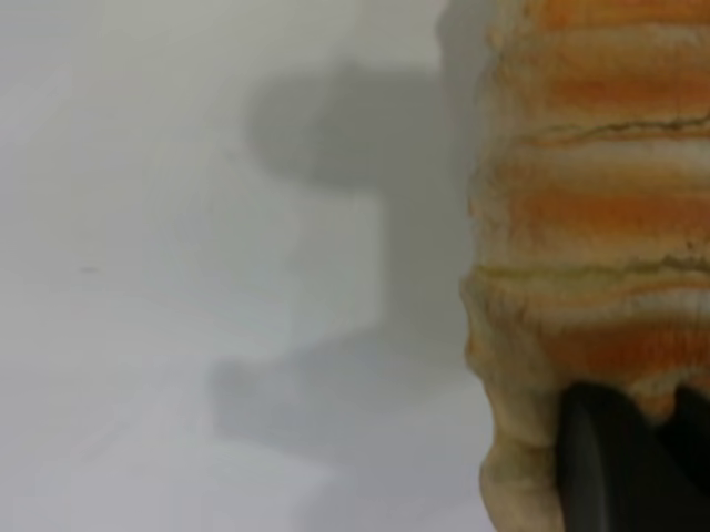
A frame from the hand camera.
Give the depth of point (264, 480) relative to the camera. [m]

Approximately 0.204 m

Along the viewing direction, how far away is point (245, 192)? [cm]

Approximately 18.7 cm

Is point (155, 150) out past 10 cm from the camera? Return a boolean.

True

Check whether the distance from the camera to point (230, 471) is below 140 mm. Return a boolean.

False

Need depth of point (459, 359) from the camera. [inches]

Approximately 7.7 in

